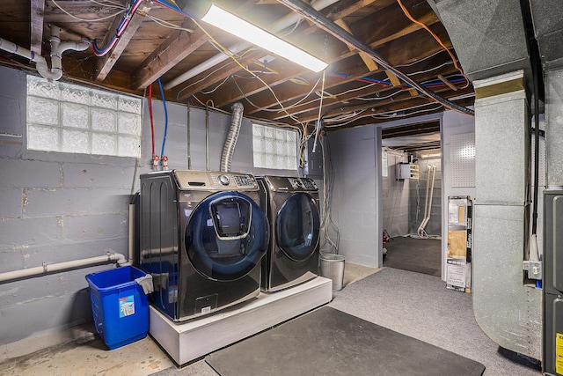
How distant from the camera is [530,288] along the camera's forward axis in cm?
163

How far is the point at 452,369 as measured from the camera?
6.03ft

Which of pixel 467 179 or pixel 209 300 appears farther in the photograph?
pixel 467 179

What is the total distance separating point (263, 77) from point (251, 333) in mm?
2240

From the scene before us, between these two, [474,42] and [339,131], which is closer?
[474,42]

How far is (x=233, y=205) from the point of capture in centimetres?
221

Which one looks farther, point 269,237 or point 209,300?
point 269,237

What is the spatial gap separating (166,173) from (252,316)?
1281 millimetres

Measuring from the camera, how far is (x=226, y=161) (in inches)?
128

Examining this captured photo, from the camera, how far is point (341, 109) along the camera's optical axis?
366 centimetres

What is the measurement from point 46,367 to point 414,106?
4.07 meters

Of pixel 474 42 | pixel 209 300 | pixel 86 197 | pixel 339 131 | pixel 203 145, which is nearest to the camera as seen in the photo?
pixel 474 42

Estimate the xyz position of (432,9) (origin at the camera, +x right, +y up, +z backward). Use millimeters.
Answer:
(836, 990, -1584)

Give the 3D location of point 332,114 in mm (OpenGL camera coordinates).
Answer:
(704, 998, -3906)

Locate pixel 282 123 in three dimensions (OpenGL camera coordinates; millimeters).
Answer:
(19, 918, -4086)

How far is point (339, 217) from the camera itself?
468 cm

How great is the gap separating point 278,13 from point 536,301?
2.30 m

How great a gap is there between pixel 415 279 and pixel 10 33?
14.9 ft

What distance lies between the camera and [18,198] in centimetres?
213

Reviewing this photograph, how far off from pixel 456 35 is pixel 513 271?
1.39 m

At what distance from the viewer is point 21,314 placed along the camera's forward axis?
6.95 feet

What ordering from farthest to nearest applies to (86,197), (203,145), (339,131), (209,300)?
1. (339,131)
2. (203,145)
3. (86,197)
4. (209,300)

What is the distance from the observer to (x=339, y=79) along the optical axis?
2600 mm
